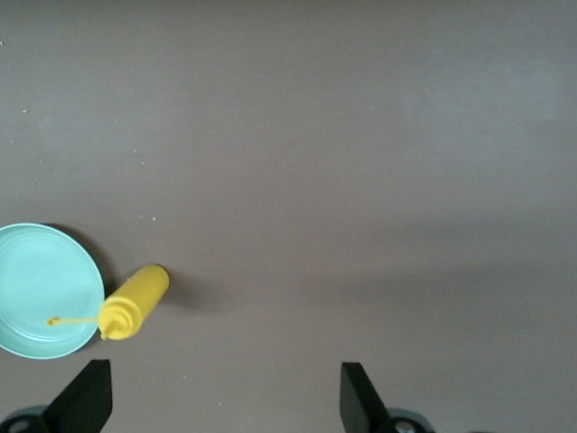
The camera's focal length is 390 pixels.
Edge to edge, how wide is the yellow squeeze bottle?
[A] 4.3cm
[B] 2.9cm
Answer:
[A] 4.3cm
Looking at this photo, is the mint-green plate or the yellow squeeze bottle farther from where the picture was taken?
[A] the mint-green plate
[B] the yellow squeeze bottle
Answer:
[A] the mint-green plate
